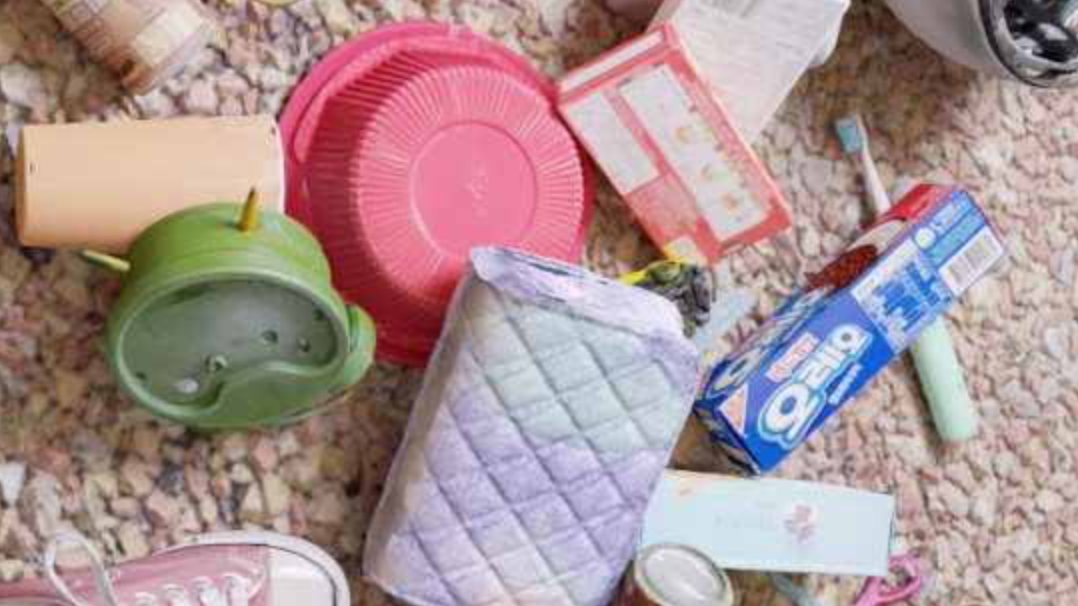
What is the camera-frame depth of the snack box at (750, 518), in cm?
107.6
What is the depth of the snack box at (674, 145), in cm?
102.7
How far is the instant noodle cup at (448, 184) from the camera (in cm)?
99.4
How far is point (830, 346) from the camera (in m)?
1.070
